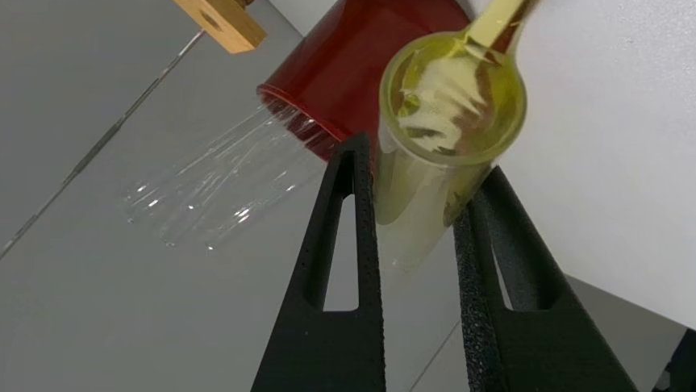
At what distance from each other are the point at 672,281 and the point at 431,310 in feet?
0.88

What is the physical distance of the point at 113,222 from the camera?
408 millimetres

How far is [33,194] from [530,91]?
34.4cm

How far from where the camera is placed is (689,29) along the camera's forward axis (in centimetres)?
16.6

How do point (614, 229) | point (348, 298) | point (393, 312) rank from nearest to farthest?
point (614, 229)
point (348, 298)
point (393, 312)

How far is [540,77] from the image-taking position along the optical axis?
25.2 centimetres

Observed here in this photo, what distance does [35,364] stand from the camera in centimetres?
41.0

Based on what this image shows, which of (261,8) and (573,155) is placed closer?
(573,155)

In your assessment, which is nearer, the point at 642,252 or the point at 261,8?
the point at 642,252

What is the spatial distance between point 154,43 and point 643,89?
1.081 feet

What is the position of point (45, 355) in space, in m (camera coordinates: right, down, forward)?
(-0.231, 0.122, 0.411)

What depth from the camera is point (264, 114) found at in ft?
1.44

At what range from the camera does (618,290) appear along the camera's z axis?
0.45 metres

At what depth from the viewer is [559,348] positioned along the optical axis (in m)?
0.07

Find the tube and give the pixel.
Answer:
(452,104)

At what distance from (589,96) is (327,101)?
4.82 inches

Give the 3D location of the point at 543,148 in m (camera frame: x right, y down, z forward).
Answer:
(0.121, -0.030, 0.315)

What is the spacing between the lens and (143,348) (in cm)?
44.3
